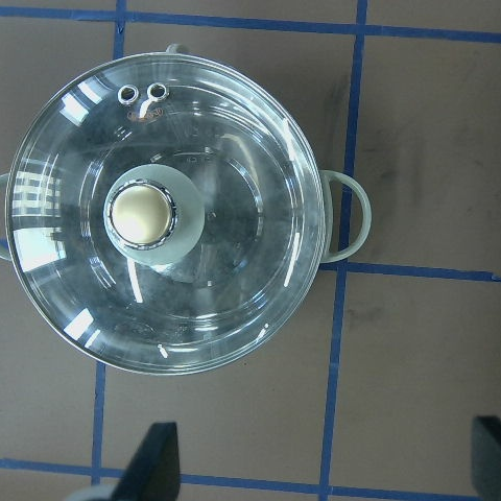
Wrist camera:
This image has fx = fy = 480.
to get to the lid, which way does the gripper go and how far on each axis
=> Left 8.8 centimeters, up 6.5 centimeters, forward 15.1 centimeters
